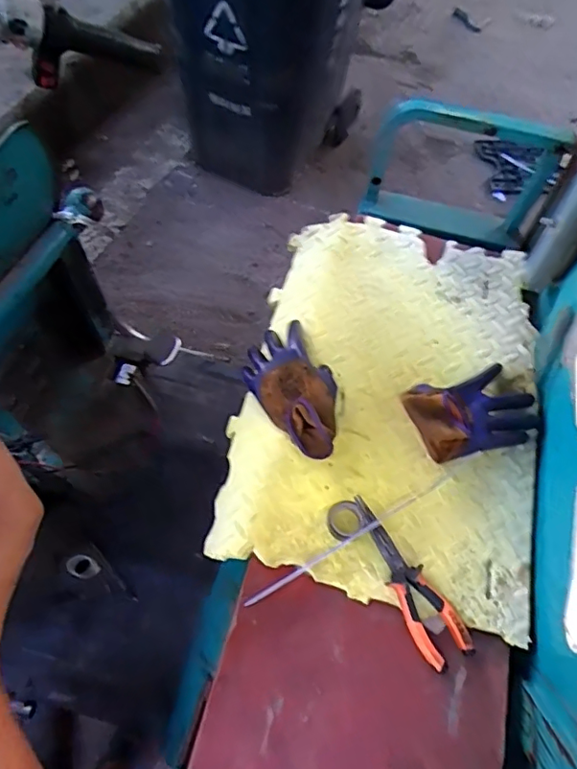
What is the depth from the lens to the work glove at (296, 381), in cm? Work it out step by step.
Edges: (255, 347), (328, 458)
Real span across the view ≈ 17.5 cm
Span in pixels = √((328 − 255)² + (458 − 347)²) = 133 px
Focal length ≈ 550 px
Distance from the camera = focal length × real span ÷ span in pixels = 550 × 17.5 ÷ 133 = 72.4 cm
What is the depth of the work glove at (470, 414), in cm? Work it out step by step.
Edges: (416, 429), (533, 397)
Real span across the view ≈ 15.6 cm
Span in pixels = √((533 − 416)² + (429 − 397)²) = 121 px
Distance from the camera = focal length × real span ÷ span in pixels = 550 × 15.6 ÷ 121 = 70.9 cm
